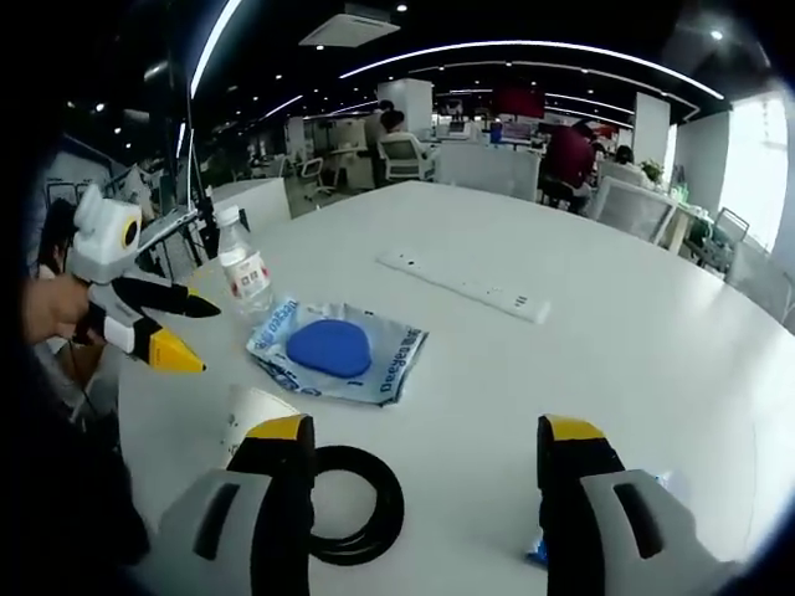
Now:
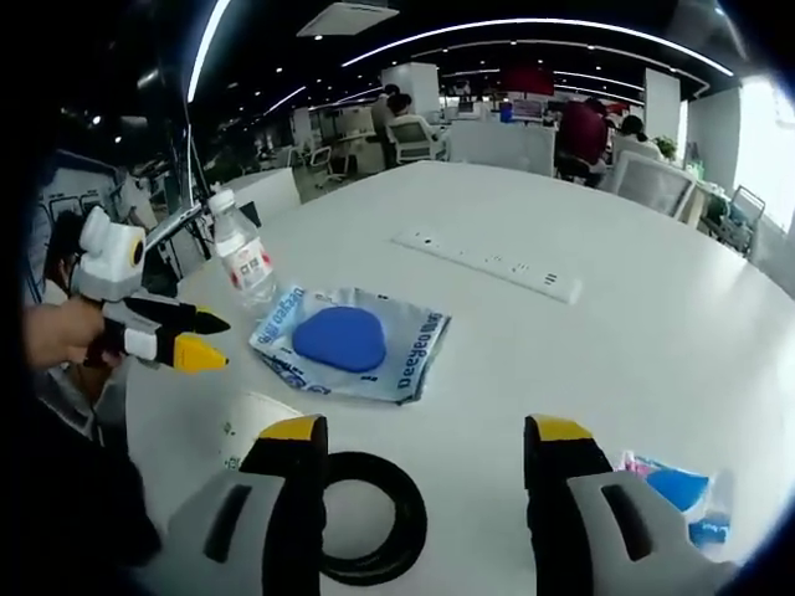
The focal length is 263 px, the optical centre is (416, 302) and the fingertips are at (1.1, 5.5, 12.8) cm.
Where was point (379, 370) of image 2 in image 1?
[364, 376]
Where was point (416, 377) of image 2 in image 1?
[396, 383]
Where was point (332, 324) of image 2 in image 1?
[322, 335]
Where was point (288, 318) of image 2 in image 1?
[283, 327]
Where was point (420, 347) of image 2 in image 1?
[400, 357]
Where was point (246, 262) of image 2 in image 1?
[247, 274]
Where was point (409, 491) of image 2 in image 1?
[389, 480]
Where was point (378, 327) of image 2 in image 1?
[364, 338]
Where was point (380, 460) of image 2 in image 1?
[364, 453]
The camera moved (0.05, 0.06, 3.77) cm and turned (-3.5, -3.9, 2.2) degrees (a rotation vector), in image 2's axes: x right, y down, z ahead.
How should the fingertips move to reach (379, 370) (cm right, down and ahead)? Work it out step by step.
Match in image 1: (364, 376)
Lens distortion: too large to triangulate
Depth: about 23.3 cm
Right of the camera: about -3.4 cm
Down from the camera: about 6.2 cm
From the fingertips = (right, down, depth) - fingertips = (-3.4, 6.2, 23.3) - (1.1, 5.5, 12.8) = (-4.5, 0.7, 10.5) cm
Between the fingers? no
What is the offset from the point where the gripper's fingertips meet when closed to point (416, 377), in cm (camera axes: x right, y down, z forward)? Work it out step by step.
Match in image 1: (396, 383)
Lens distortion: too large to triangulate
Depth: about 22.4 cm
Right of the camera: about 0.0 cm
Down from the camera: about 6.6 cm
From the fingertips = (right, down, depth) - fingertips = (0.0, 6.6, 22.4) - (1.1, 5.5, 12.8) = (-1.1, 1.1, 9.6) cm
Between the fingers? no
